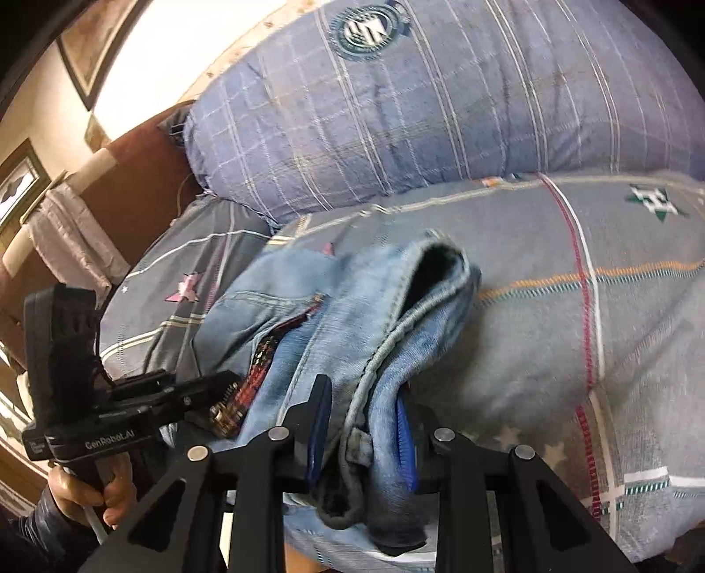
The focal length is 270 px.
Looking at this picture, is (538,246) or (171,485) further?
(538,246)

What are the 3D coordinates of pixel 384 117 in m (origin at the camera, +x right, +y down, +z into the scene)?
(0.049, -0.337, 0.387)

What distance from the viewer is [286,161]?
1.634ft

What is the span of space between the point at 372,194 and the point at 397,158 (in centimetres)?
9.3

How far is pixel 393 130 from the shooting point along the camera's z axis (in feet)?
1.295

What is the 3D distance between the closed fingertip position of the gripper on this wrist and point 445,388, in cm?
7.8

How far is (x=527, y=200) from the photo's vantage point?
0.876 feet

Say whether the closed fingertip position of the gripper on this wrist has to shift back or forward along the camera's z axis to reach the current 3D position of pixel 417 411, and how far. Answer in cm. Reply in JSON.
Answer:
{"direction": "back", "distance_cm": 4.3}

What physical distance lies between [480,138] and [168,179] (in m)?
0.849

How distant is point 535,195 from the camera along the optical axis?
0.874 feet

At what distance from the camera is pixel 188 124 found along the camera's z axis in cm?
52.0

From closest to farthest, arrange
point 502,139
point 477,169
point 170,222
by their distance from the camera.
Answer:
1. point 502,139
2. point 477,169
3. point 170,222

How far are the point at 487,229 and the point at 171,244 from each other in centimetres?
62.2

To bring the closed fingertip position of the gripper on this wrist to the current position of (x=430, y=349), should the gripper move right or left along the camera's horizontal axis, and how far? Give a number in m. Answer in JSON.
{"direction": "right", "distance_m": 0.032}

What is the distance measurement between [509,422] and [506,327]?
71 millimetres

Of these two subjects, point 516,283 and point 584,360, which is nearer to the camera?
point 584,360

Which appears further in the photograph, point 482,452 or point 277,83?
point 277,83

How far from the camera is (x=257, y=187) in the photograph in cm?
56.0

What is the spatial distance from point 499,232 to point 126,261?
31.94 inches

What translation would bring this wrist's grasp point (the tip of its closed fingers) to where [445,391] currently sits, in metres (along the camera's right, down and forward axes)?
(0.060, 0.020, 0.043)

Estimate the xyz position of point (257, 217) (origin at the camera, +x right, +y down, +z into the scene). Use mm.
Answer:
(-238, -223, 600)

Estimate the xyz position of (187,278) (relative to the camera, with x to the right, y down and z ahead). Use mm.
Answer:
(-325, -59, 449)

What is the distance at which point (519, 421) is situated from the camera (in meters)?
0.136

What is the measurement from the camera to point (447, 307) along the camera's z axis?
0.431ft

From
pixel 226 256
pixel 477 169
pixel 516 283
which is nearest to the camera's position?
pixel 516 283

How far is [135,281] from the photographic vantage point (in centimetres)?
45.0

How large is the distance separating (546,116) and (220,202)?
0.746m
